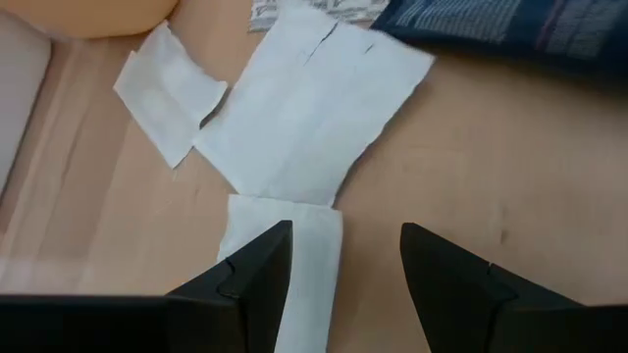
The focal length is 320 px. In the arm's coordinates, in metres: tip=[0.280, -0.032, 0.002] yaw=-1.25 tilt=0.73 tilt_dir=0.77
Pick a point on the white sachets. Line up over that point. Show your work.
White sachets: at (293, 127)
Going straight down, the gripper lands at: (357, 239)
Offset right in the image ≈ -0.027 m
Offset up in the image ≈ 0.050 m
Image right, in the arm's axes = (cos(yaw), sin(yaw)) = (cos(-1.25), sin(-1.25)) = (0.315, -0.949)
Image up, in the arm's axes = (-sin(yaw), cos(yaw)) = (0.949, 0.315)
Move = offset right * image right + offset up * image up = -0.027 * (0.315, -0.949) + 0.050 * (0.949, 0.315) = (0.039, 0.041) m
New position = tip + move = (0.280, -0.032) + (0.039, 0.041) = (0.319, 0.009) m
Length of the move = sqrt(0.039^2 + 0.041^2) = 0.057 m
Lined up before moving (within 0.02 m)? 0.057 >= 0.02, so no
